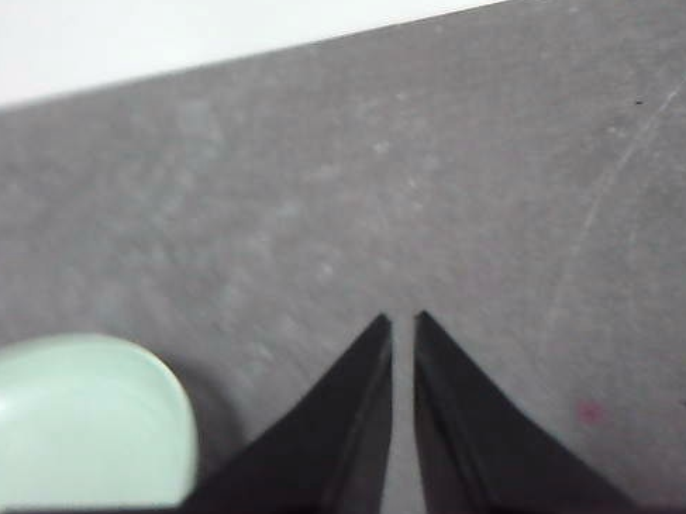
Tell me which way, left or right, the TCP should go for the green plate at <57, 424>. left
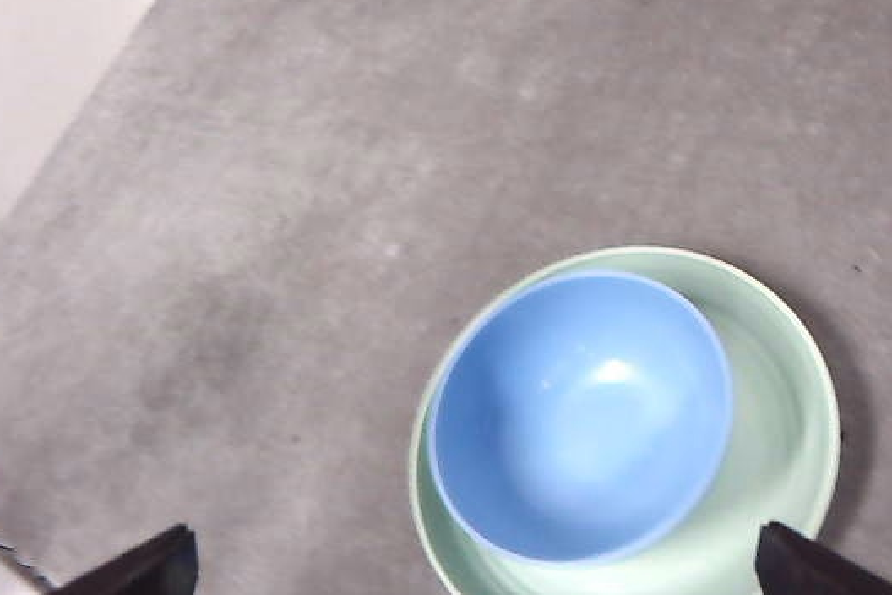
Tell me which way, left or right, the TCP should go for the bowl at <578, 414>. right
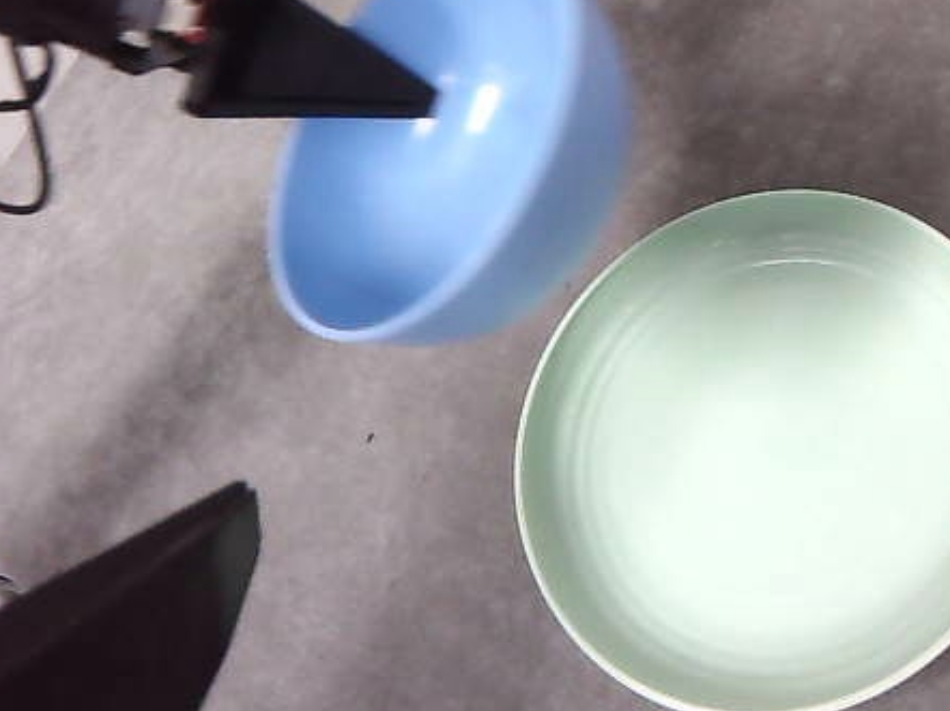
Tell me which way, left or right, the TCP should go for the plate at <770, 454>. right
